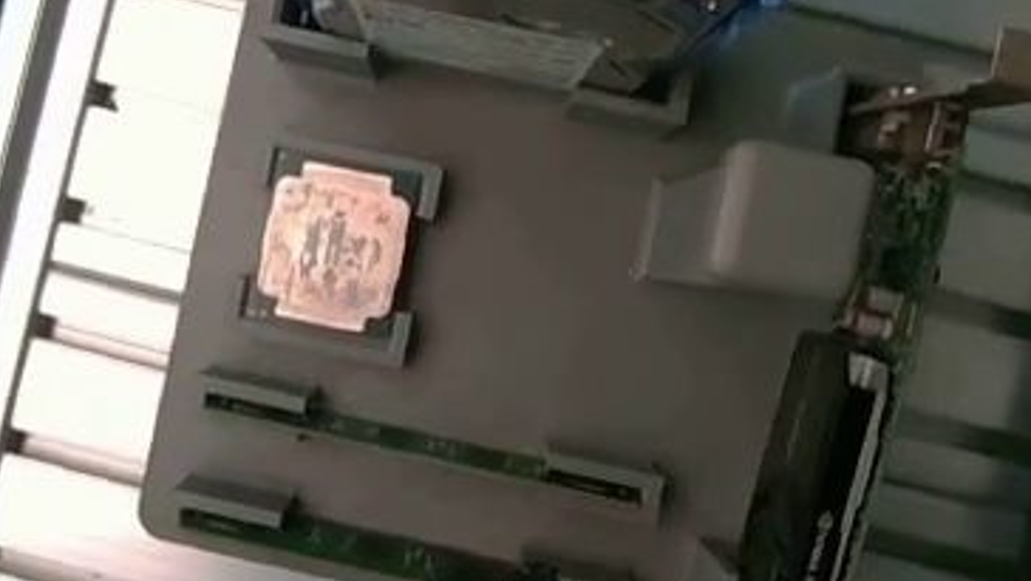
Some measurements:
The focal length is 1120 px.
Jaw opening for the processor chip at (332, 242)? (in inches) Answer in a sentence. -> The span of the processor chip at (332, 242) from edge to edge is 1.7 inches.
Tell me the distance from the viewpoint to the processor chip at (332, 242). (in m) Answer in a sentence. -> Along the camera's viewing axis, the processor chip at (332, 242) is 0.346 meters out.
